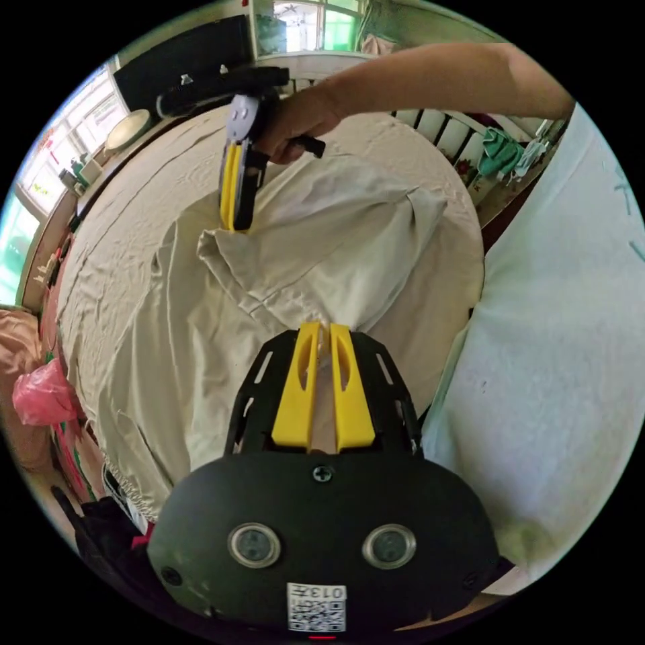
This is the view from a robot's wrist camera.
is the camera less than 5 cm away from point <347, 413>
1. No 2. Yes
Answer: 1. No
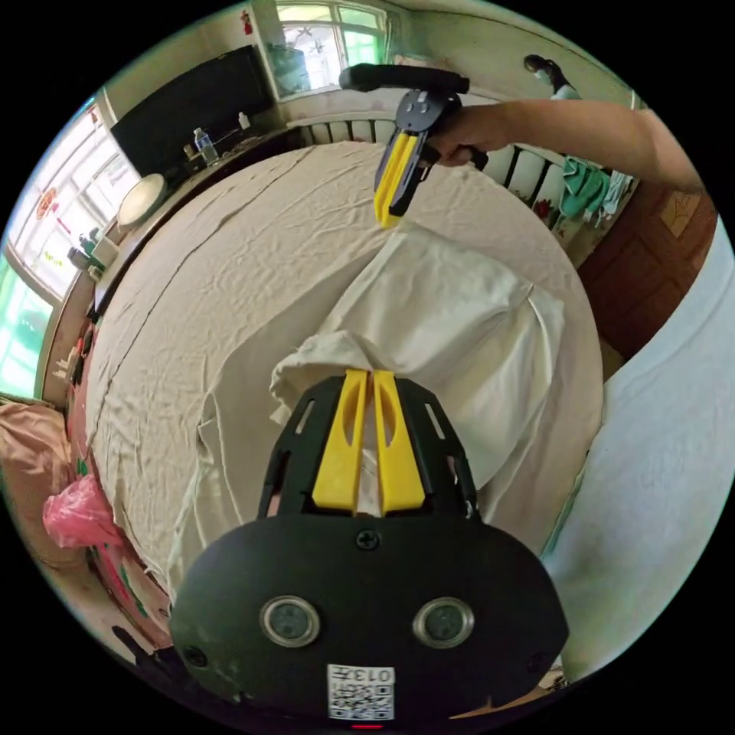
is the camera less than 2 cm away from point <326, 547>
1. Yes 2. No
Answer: 2. No
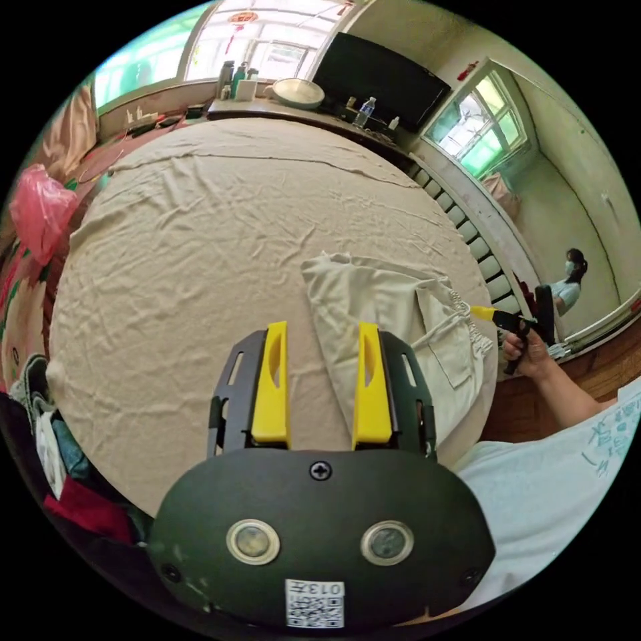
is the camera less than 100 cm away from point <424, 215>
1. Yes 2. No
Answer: 1. Yes
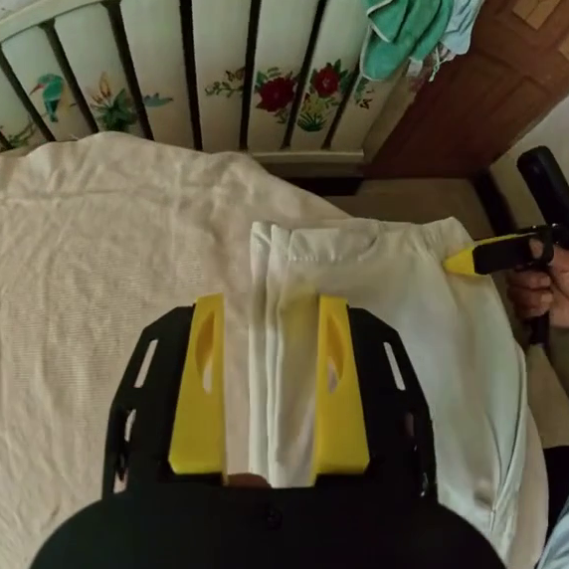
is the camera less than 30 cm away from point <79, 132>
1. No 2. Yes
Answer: 1. No
